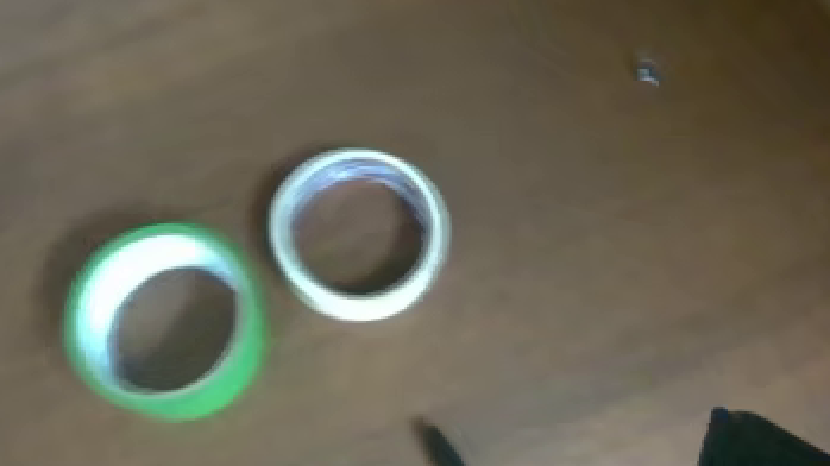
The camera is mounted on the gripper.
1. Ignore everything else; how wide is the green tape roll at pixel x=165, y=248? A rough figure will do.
9 centimetres.
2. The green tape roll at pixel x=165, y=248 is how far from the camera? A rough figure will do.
39 centimetres.
